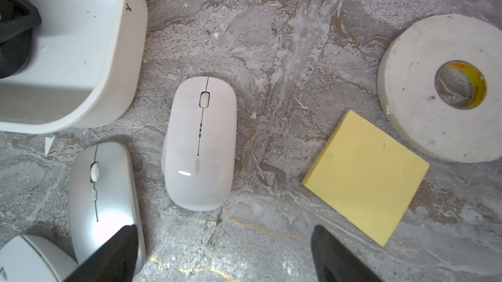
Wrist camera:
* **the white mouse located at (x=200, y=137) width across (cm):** 5.9
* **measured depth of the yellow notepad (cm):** 17.4
